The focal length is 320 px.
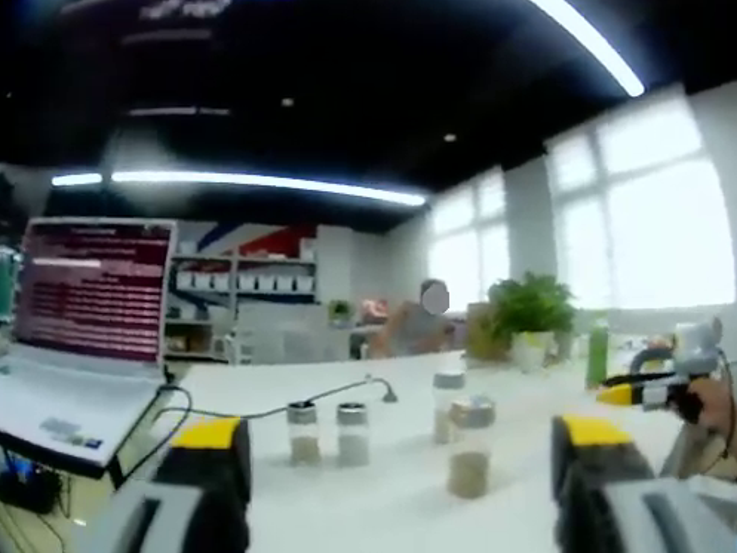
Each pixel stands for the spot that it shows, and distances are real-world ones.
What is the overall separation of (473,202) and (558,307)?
3.09 meters

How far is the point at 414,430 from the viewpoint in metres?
0.53

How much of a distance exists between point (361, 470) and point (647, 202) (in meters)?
2.71

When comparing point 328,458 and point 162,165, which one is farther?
point 162,165

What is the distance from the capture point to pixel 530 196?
9.505ft

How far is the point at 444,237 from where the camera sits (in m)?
4.41

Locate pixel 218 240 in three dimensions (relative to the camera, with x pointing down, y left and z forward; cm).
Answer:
(-64.8, 272.4, 512.0)

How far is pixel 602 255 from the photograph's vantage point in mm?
2099

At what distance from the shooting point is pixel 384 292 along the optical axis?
19.427 feet

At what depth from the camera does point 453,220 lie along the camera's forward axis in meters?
4.23

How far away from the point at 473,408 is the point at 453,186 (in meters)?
4.34

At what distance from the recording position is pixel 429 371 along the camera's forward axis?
1071mm

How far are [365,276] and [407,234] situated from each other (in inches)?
44.44

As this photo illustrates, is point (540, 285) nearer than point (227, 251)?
Yes

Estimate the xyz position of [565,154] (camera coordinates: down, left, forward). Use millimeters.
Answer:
(-1234, -1909, 2433)

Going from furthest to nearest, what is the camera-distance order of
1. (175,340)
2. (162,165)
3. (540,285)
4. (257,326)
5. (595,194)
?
(175,340) > (162,165) > (595,194) > (257,326) > (540,285)

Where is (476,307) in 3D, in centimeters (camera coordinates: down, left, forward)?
(13.7, -47.4, 129.8)

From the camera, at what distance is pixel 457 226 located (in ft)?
13.49

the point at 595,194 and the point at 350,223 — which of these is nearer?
the point at 595,194

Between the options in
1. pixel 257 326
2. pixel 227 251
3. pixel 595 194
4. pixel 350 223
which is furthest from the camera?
pixel 350 223

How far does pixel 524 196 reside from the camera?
296.9 centimetres

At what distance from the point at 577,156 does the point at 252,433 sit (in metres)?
3.20

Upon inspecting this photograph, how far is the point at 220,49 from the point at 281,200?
3.60m
